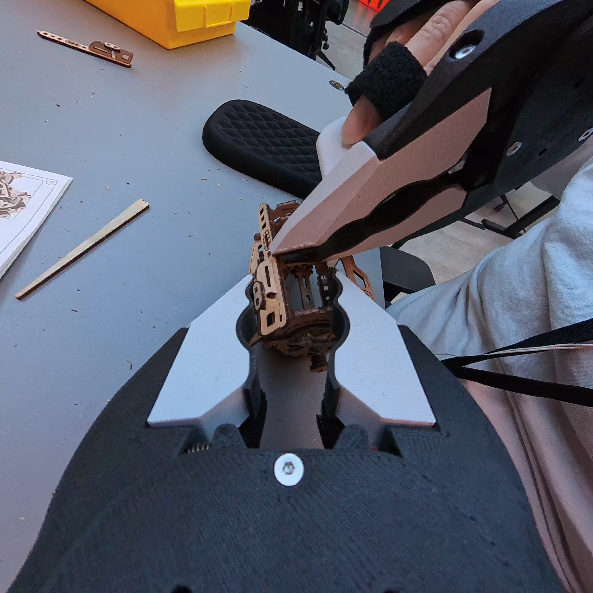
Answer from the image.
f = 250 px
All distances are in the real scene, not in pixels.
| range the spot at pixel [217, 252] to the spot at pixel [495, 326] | 0.248 m. |
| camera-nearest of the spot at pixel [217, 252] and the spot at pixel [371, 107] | The spot at pixel [371, 107]. |
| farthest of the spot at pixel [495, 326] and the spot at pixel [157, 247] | The spot at pixel [495, 326]. |
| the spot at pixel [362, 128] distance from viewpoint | 0.110 m. |
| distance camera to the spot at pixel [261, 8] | 1.570 m. |
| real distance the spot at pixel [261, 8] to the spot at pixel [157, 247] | 2.257 m. |
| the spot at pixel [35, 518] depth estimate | 0.105 m. |
